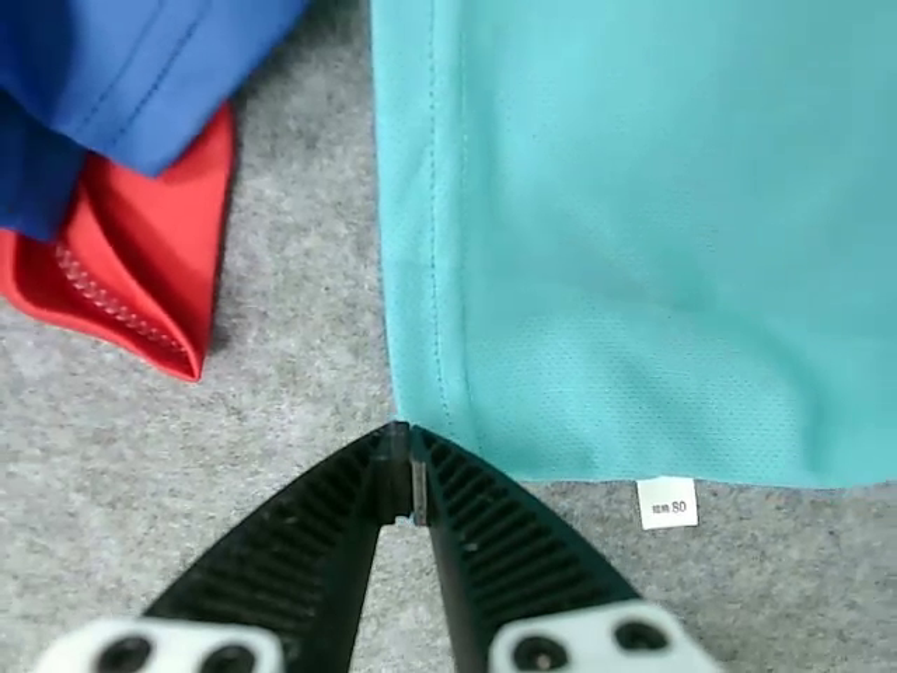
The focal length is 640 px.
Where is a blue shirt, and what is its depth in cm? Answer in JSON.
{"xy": [114, 72], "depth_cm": 12.0}
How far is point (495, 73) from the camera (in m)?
0.14
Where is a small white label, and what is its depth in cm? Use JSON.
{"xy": [666, 499], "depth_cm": 18.4}
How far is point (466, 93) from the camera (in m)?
0.14
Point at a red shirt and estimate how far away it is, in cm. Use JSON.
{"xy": [128, 268], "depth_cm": 14.3}
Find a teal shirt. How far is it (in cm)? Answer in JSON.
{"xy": [631, 239], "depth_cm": 15.0}
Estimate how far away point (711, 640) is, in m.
0.21
